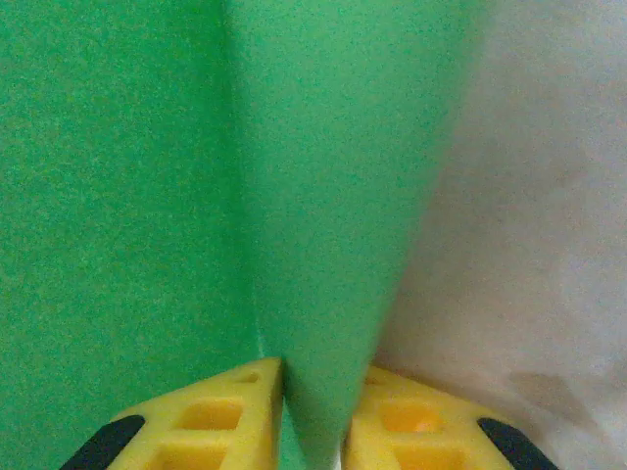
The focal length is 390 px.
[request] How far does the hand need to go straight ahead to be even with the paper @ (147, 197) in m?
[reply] 0.023 metres.
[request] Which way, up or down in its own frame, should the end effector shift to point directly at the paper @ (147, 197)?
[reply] Up.
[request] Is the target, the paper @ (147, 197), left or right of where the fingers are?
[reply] Left.
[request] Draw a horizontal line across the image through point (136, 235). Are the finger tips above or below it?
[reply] Below.
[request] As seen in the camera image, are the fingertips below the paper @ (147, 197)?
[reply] Yes.
